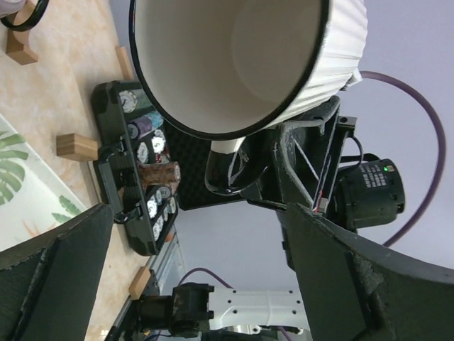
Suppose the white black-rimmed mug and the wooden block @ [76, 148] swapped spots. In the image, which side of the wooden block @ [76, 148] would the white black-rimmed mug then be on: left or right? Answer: Left
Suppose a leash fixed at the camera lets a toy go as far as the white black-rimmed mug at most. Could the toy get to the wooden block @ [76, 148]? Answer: No
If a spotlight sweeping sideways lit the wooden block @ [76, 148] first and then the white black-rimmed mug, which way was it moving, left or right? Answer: Right
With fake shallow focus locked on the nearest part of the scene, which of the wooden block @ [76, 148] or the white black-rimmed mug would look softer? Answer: The wooden block
